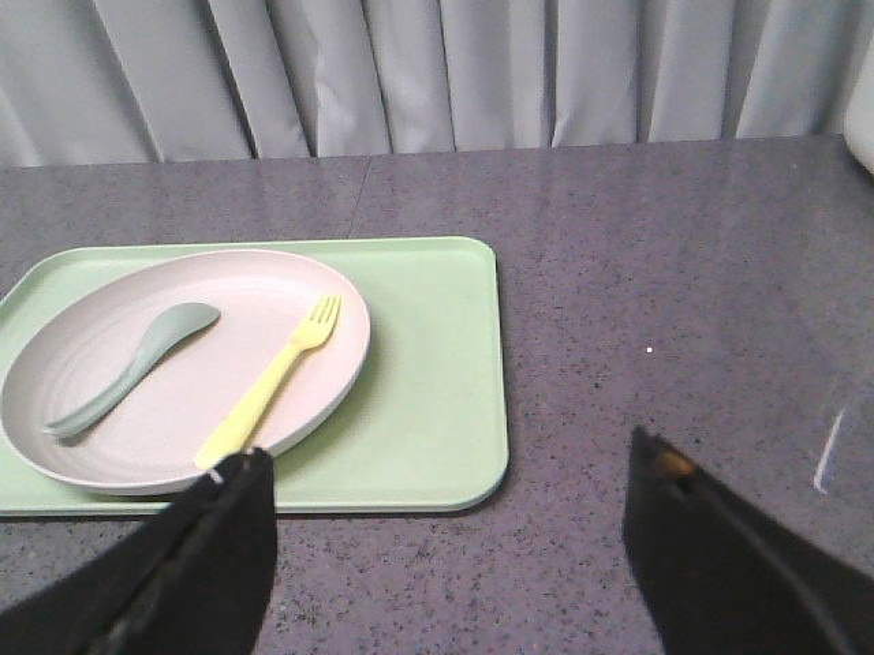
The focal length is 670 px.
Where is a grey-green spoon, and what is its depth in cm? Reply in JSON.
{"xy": [183, 319], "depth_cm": 47.0}
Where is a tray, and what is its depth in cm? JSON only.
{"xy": [414, 442], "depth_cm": 39.0}
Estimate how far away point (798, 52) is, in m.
0.648
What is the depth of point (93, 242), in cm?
60.9
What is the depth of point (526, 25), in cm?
65.0
